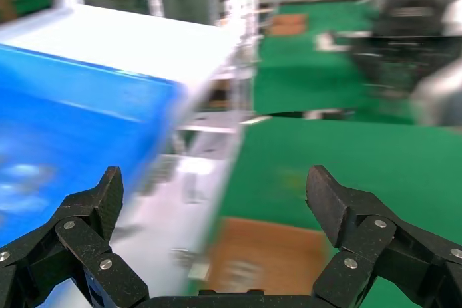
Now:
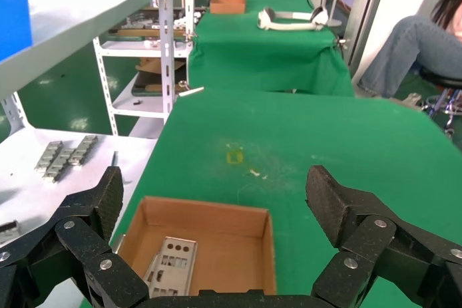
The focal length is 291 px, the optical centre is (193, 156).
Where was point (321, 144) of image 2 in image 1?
[375, 174]
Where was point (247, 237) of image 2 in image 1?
[304, 253]
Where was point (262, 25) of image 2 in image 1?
[321, 48]
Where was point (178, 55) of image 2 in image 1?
[243, 77]
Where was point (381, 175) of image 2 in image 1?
[431, 206]
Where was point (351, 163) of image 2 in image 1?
[403, 194]
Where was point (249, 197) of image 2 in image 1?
[307, 220]
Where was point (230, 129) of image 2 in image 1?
[291, 158]
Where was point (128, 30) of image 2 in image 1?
hidden
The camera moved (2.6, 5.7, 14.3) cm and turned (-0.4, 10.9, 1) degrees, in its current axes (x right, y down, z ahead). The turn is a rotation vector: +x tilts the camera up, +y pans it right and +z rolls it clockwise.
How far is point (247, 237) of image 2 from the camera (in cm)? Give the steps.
In image 1: (304, 253)
Lens distortion: small
Without the rotation = (304, 253) rotated by (0.4, -10.9, -1) degrees = (246, 244)
Disparity in y = 244 − 237 = 7 px, too small to triangulate
Estimated depth ≈ 42.1 cm
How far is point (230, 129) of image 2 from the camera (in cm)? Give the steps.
In image 1: (291, 158)
Lens distortion: small
Without the rotation = (291, 158) rotated by (0.4, -10.9, -1) degrees = (232, 155)
Disparity in y = 155 − 129 = 26 px
Pixels from centre = 155 − 156 = -1 px
Depth = (focal length × move down − pixels from centre × move ahead) ÷ disparity = (291 × 5.7 − (-1) × 14.3) ÷ 26 = (1658.7 − (-14.3)) ÷ 26 = 1673 ÷ 26 = 64.3 cm
